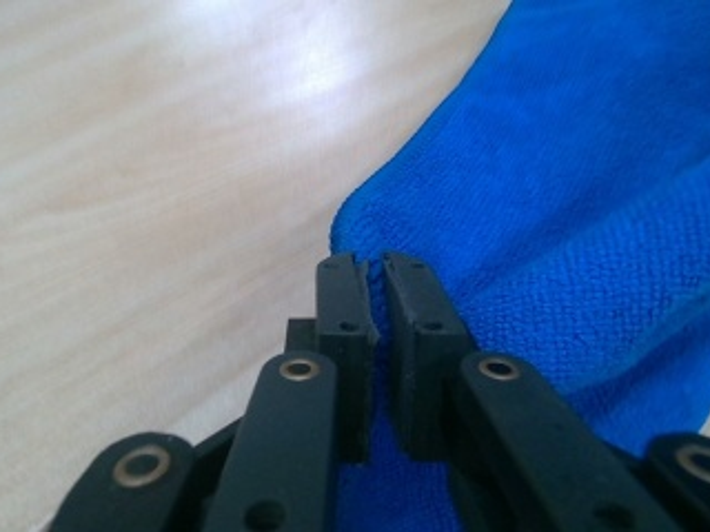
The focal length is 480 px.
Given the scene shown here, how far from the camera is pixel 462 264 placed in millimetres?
130

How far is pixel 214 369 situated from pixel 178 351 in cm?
1.3

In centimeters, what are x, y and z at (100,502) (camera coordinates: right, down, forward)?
(-2.7, 2.5, 4.9)

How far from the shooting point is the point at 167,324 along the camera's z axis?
0.152 metres

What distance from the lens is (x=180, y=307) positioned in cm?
15.5

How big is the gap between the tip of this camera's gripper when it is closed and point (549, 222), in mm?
66

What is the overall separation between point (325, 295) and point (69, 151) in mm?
165

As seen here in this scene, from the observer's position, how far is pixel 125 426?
135mm

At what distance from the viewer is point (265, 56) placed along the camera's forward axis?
226 mm

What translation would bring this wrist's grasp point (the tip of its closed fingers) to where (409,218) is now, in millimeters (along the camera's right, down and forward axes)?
(14, -21, 23)

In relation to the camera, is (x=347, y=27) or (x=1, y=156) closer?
(x=1, y=156)

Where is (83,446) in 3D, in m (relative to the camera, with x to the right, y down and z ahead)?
(-0.078, 0.052, 0.132)

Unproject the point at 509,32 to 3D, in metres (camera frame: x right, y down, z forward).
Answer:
(0.066, -0.101, 0.213)

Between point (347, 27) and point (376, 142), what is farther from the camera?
point (347, 27)

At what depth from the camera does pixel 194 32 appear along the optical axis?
0.785ft

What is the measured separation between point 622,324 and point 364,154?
12.1 cm

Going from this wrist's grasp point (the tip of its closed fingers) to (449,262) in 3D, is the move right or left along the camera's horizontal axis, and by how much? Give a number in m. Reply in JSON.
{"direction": "right", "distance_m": 0.024}

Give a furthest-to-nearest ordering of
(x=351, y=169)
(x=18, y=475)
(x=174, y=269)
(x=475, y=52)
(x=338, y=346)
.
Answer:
1. (x=475, y=52)
2. (x=351, y=169)
3. (x=174, y=269)
4. (x=18, y=475)
5. (x=338, y=346)

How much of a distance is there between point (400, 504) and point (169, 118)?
18.2 cm

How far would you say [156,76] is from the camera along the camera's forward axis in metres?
0.221

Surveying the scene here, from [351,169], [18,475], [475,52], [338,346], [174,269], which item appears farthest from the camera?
[475,52]

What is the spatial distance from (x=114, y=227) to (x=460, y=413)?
0.151m

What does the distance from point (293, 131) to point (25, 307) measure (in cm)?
11.9

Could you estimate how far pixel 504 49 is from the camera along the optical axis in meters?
0.205

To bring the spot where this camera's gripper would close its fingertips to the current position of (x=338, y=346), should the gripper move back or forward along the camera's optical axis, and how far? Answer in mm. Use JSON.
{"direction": "back", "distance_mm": 36}

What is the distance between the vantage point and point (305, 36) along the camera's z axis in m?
0.234
